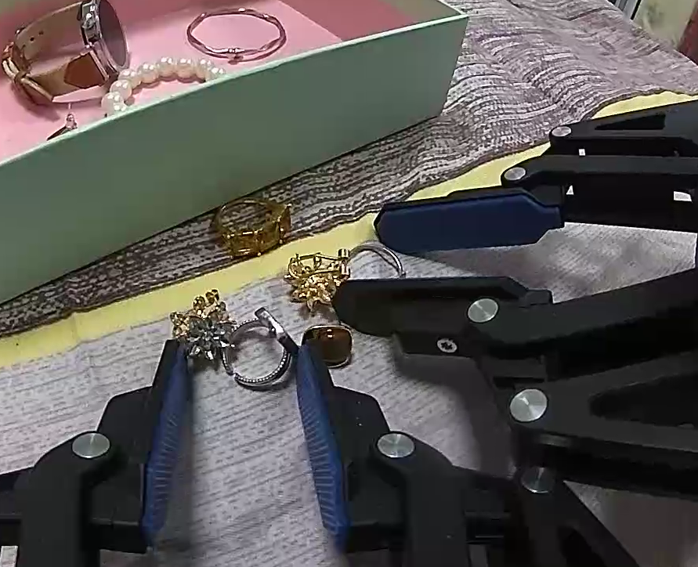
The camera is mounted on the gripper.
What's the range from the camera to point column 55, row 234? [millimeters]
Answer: 115
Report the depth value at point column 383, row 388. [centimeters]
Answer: 12.8
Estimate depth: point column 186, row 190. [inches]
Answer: 5.4
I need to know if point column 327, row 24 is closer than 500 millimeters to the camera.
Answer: Yes.
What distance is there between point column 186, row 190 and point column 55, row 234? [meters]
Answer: 0.042
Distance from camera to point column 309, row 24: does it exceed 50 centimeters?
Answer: No.
